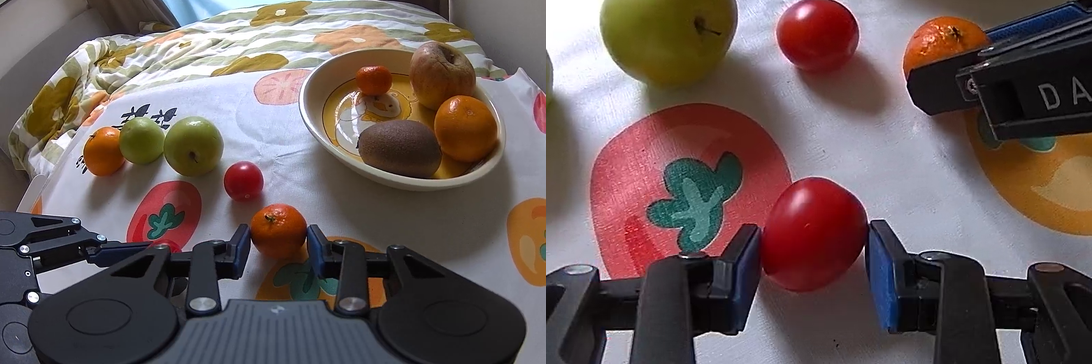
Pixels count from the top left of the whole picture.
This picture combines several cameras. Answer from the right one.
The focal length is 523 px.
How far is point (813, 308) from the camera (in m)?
0.157
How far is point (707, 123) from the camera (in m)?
0.201
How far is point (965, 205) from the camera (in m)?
0.179
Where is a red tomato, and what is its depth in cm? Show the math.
Position in the image: (814, 233)
Edges: (781, 286), (843, 187)
Apparent span = √((843 − 781)² + (286 − 187)²) = 117 px
Actual span ≈ 3.3 cm
Distance = focal length × actual span ÷ apparent span = 523 × 3.3 ÷ 117 = 14.8 cm
